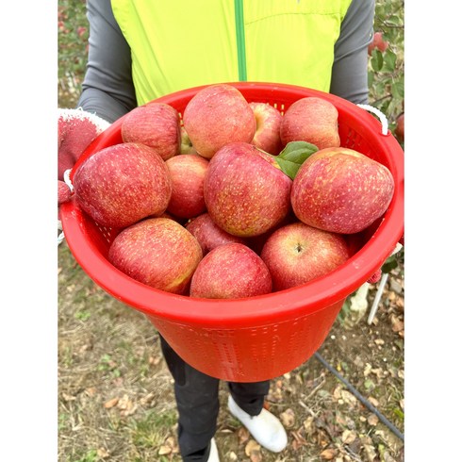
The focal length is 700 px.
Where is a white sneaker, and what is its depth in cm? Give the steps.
Pixel: (261, 427)
Edge pixels: (228, 402), (286, 445)
Size in the image = sqrt((286 - 228)^2 + (445 - 402)^2) = 72 px
Physical size ≈ 20.0 cm
Depth = focal length * physical size / size in the image = 700 * 20.0 / 72 = 194.4 cm
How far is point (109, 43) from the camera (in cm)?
153.0
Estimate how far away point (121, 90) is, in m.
1.62
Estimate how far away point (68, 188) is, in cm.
126.9
